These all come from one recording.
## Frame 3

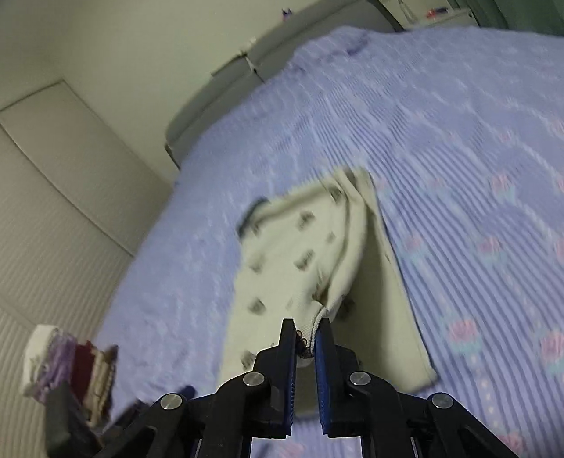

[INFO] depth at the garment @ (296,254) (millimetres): 248
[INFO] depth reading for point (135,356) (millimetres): 420
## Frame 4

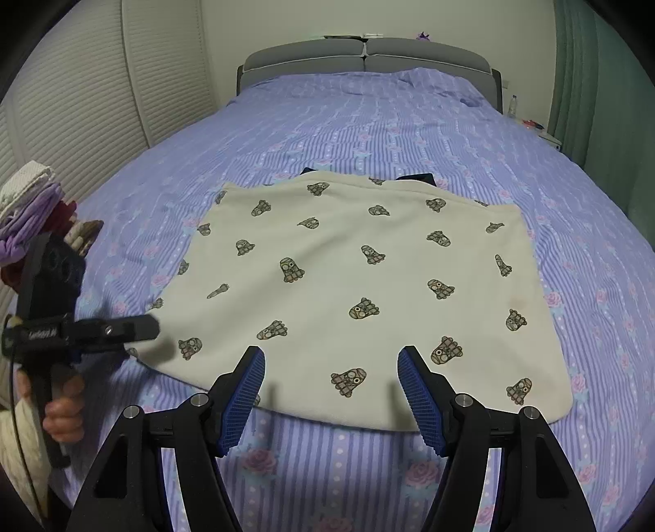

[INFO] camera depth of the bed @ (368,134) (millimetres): 410
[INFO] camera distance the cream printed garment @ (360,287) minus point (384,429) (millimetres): 65
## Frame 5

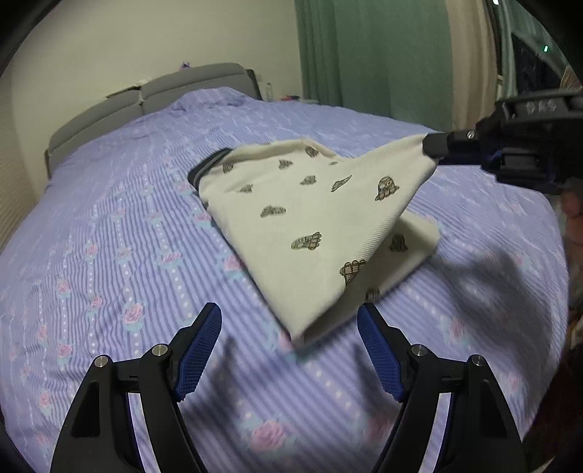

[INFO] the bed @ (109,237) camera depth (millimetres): 209
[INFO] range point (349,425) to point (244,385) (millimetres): 61
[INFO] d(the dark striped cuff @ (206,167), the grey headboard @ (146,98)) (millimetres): 1684
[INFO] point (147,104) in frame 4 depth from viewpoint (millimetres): 1045
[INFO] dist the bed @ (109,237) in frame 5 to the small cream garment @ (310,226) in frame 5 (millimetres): 239
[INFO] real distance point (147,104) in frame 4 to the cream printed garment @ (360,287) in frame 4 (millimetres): 1935
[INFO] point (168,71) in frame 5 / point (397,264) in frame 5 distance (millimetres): 2173
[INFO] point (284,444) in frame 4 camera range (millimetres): 133
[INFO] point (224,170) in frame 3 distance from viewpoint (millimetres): 793
